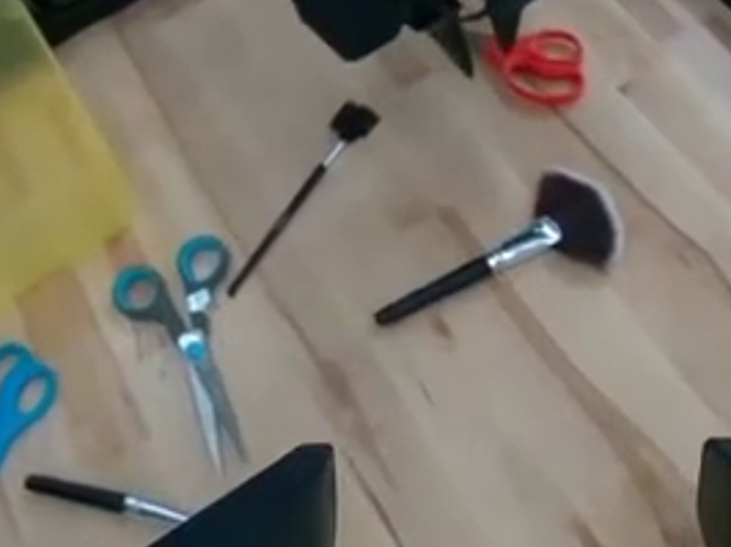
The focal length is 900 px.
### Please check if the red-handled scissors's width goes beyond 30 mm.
Yep

